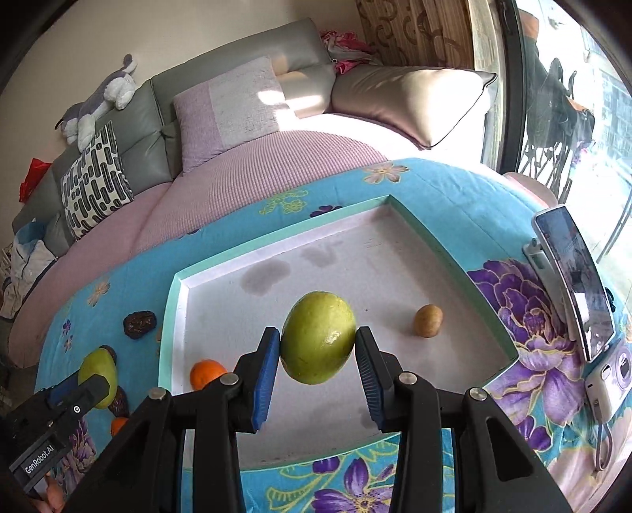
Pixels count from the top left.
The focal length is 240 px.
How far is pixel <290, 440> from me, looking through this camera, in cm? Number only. 15.4
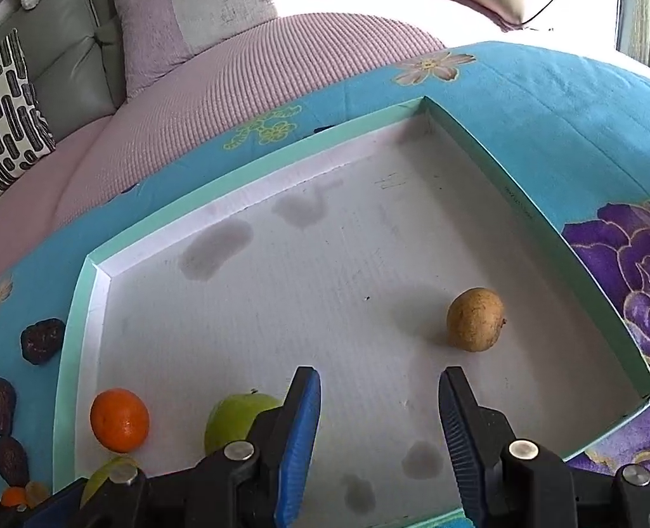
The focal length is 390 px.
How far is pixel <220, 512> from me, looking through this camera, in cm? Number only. 6.0
